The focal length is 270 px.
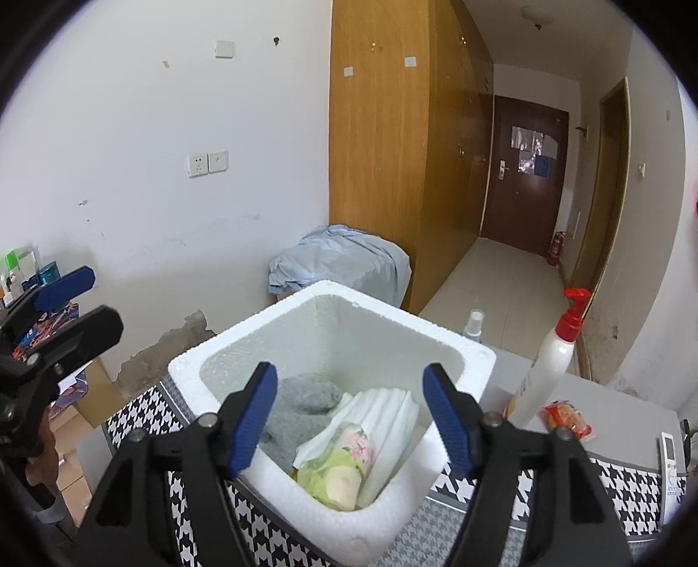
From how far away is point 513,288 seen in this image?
214.4cm

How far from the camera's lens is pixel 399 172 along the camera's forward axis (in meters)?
1.217

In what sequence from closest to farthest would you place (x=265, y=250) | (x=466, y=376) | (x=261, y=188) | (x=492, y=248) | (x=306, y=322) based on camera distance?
(x=466, y=376)
(x=306, y=322)
(x=261, y=188)
(x=265, y=250)
(x=492, y=248)

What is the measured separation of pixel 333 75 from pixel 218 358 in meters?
1.595

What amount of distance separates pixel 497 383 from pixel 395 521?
1.083 feet

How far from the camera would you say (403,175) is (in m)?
1.215

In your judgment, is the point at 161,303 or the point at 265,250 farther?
the point at 265,250

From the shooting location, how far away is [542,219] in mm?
2708

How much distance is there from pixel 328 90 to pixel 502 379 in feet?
5.163

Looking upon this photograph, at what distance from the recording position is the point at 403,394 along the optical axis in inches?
9.19

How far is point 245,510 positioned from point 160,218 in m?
0.984

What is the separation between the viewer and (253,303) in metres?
1.322

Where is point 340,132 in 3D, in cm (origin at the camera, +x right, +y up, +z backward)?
(-4.9, 91.3, -128.4)

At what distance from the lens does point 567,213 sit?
8.005 feet

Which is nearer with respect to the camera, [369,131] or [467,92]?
[369,131]

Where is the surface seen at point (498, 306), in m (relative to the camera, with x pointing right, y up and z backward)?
(1.184, -0.080, -1.892)

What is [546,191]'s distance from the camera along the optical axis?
2526mm

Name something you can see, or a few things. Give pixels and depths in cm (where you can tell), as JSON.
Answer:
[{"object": "remote", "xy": [670, 458]}, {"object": "red snack packet", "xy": [567, 419]}, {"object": "white pump bottle", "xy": [548, 371], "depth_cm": 20.9}, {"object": "small spray bottle", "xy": [473, 325], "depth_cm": 28.2}, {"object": "grey cloth", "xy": [301, 406], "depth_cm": 23.7}, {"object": "white foam box", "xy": [244, 353], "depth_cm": 19.6}]
